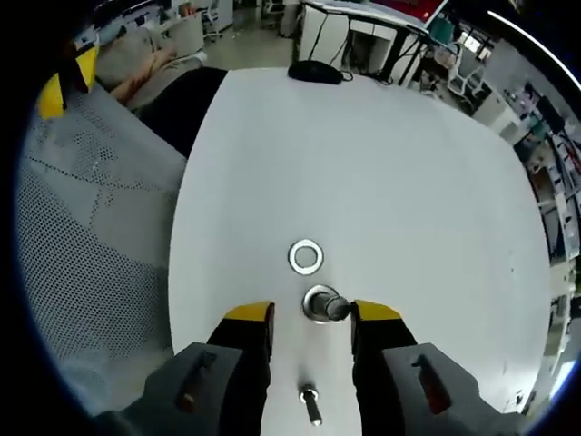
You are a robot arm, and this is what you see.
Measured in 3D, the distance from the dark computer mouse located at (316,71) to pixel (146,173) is 0.343 m.
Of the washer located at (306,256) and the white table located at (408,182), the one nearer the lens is the washer.
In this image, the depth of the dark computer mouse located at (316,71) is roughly 0.296 m.
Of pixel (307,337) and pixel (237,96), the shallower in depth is pixel (307,337).
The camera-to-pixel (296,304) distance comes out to 0.176 m.
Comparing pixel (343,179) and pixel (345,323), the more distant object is pixel (343,179).
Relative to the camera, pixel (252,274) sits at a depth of 0.182 m.
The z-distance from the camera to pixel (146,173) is 0.172 m.
